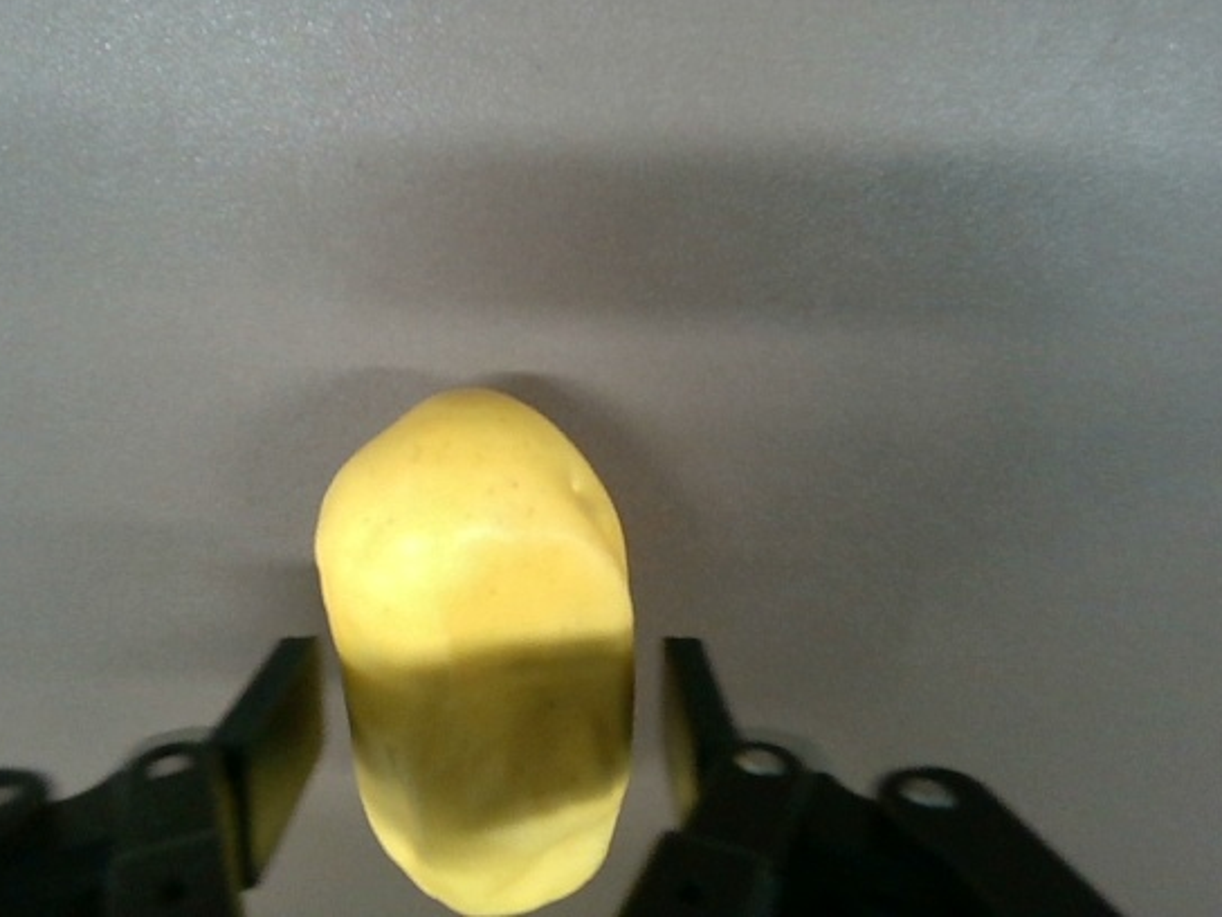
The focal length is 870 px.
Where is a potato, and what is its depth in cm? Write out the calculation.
Pixel: (466, 536)
Edge pixels: (345, 678), (632, 624)
Size in the image = √((632 - 345)² + (678 - 624)²) = 292 px
Real size ≈ 4.7 cm
Distance = focal length × real size / size in the image = 870 × 4.7 / 292 = 14.0 cm
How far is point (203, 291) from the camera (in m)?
0.16
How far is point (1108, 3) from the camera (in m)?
0.15
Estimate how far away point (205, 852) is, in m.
0.09
